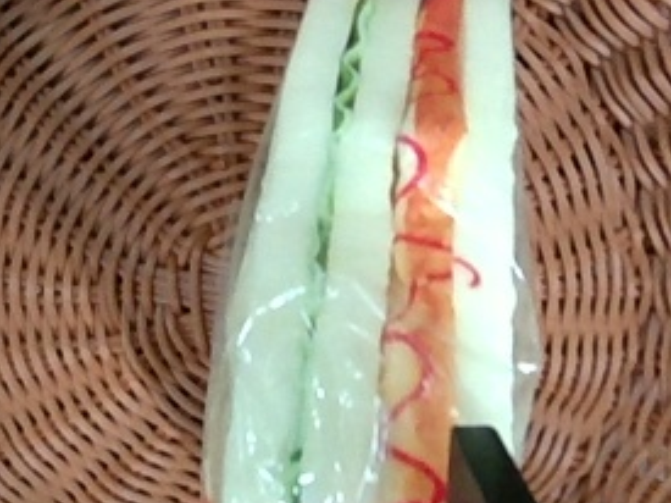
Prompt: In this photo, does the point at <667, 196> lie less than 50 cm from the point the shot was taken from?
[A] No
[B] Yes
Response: B

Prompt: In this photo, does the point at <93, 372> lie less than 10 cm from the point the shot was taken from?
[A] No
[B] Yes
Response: A

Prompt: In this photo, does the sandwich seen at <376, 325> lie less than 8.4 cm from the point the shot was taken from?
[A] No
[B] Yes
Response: A

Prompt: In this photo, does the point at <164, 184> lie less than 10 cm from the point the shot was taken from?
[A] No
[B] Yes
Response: A

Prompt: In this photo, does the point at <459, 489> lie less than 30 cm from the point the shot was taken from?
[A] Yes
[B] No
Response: A

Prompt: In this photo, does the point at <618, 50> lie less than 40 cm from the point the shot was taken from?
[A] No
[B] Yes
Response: B

